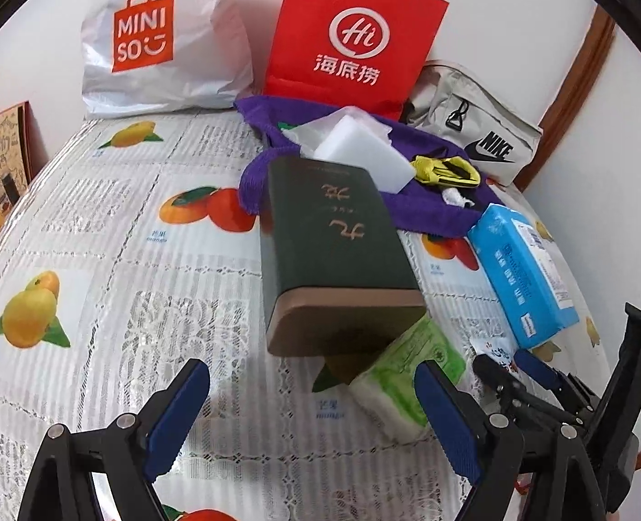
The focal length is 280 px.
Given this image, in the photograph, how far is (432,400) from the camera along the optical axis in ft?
0.290

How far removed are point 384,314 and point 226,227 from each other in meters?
0.140

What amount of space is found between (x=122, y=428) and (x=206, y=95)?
37.3 centimetres

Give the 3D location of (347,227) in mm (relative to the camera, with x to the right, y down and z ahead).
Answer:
(15, -19, 155)

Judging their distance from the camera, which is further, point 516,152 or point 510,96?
point 510,96

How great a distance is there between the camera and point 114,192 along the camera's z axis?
20.1 centimetres

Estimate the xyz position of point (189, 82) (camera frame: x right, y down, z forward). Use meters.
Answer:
(-0.161, -0.230, 0.273)

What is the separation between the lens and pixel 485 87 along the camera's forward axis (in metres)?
0.377

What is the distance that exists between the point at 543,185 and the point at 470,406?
2.770 feet

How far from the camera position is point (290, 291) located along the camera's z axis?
12.2 cm

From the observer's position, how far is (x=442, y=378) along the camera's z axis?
0.090m

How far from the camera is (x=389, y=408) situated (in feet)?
0.453

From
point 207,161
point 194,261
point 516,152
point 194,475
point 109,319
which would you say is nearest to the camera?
point 194,475

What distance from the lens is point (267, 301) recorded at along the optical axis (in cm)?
15.8

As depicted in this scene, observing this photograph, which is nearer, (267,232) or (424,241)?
(267,232)

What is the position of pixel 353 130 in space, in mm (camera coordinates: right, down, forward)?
(26, -101, 199)

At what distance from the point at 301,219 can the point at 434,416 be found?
0.373ft

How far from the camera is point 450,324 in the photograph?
0.716 ft

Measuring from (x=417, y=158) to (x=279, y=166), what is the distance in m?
0.246

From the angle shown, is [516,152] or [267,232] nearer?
[267,232]

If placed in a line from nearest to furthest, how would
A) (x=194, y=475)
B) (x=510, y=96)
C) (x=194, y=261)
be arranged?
(x=194, y=475)
(x=194, y=261)
(x=510, y=96)

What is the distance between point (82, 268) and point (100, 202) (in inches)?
2.92

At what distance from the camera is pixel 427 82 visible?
406mm
